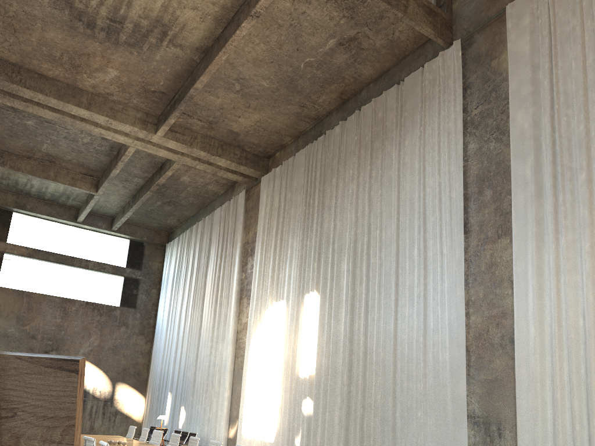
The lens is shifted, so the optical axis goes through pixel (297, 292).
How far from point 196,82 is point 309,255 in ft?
15.9

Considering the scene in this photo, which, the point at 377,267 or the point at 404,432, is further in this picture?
the point at 377,267

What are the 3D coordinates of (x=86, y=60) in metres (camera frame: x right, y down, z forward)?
(-5.01, -5.51, 12.15)

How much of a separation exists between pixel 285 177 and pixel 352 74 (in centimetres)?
364

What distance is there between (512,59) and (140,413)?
19259 mm

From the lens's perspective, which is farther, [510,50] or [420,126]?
[420,126]

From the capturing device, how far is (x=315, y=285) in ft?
40.2

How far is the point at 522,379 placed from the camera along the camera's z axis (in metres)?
7.34

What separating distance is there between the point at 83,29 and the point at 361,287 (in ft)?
27.1

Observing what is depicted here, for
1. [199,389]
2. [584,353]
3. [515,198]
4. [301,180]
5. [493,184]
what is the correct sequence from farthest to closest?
1. [199,389]
2. [301,180]
3. [493,184]
4. [515,198]
5. [584,353]

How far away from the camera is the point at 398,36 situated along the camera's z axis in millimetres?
10708

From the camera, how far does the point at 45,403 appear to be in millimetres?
794

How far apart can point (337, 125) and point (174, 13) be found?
14.9 feet

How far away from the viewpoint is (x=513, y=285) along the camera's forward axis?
7.96 metres

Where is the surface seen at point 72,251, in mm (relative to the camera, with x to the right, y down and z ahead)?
(-21114, -3778, 47884)

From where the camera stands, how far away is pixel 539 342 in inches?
284

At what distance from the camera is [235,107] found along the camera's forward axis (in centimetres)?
1361

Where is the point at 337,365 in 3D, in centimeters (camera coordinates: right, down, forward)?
(87, 159, 1103)

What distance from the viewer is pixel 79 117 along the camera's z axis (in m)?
13.8

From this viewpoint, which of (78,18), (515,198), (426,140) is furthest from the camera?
(78,18)

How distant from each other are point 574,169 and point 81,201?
18541 mm

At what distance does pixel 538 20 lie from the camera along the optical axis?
27.4 ft
